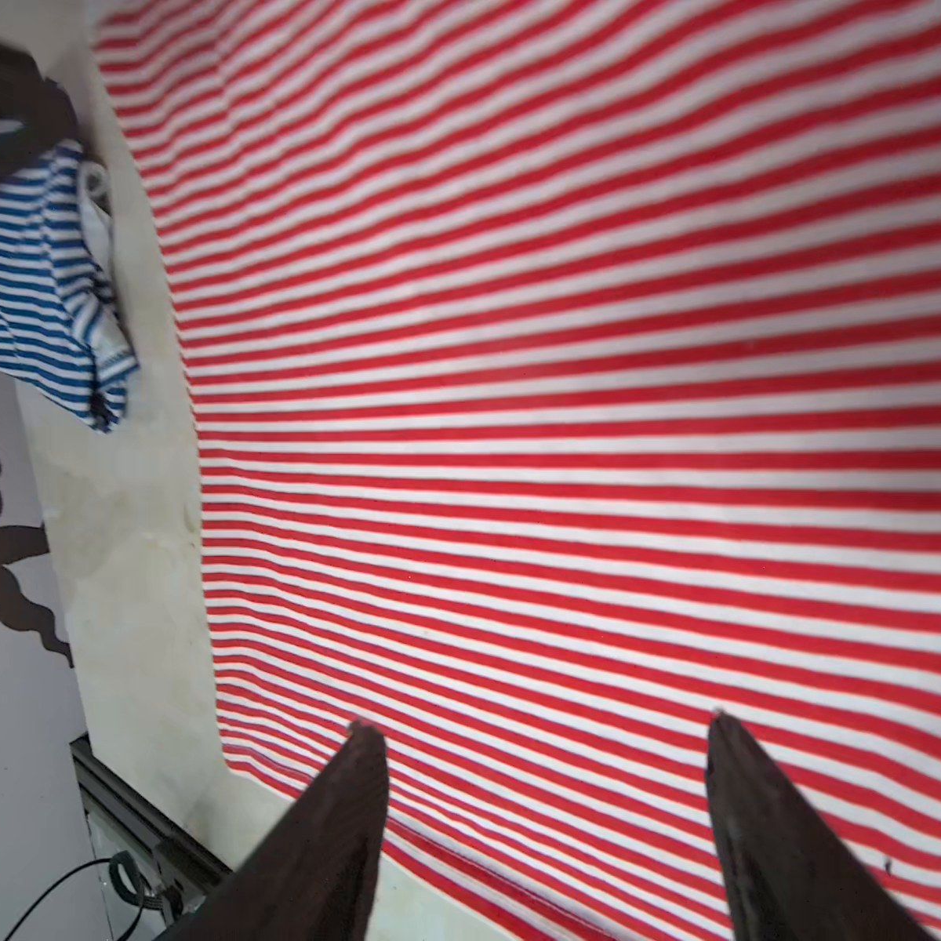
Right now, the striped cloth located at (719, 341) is 10.4 cm from the gripper tips.
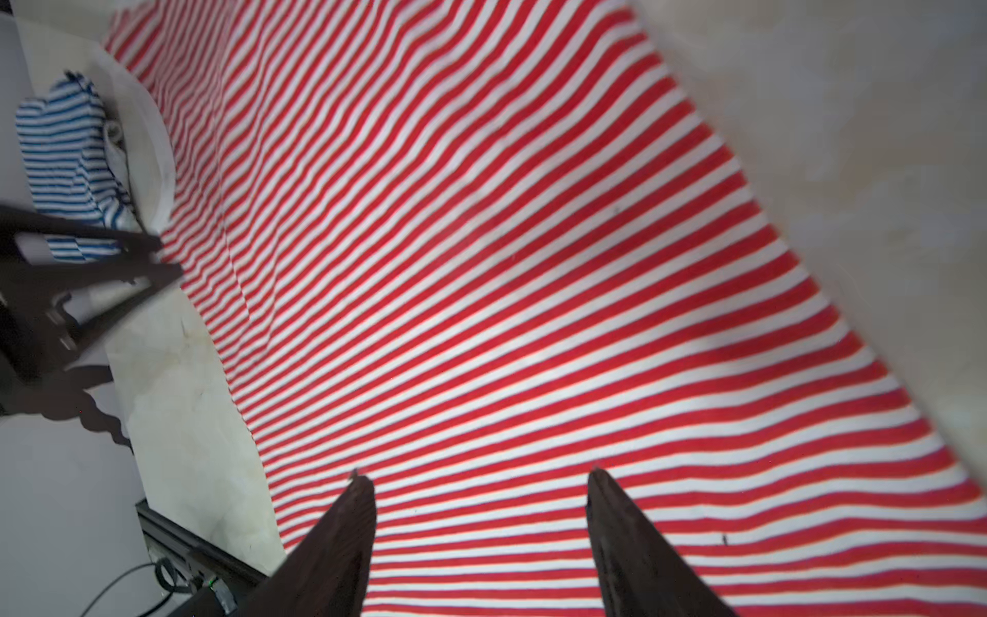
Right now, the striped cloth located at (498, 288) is 9.0 cm from the gripper tips.
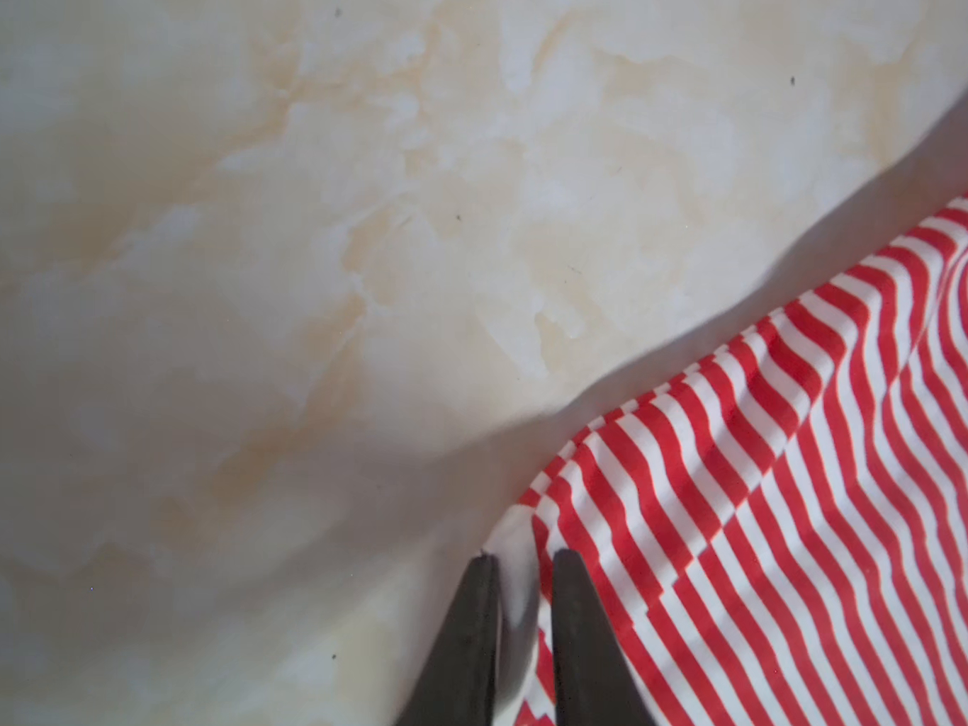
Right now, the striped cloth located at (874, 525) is 10.9 cm from the gripper tips.
